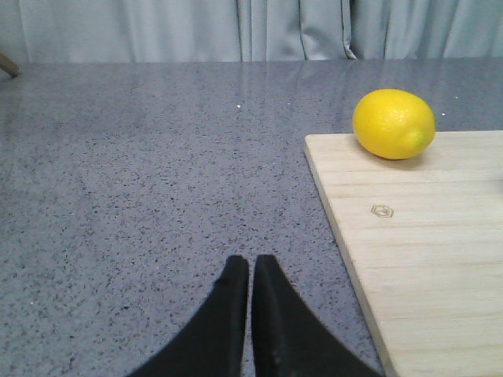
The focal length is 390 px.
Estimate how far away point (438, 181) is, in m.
0.352
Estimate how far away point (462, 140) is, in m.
0.420
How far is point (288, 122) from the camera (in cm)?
49.9
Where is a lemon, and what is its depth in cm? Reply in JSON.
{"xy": [394, 121], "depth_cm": 34.7}
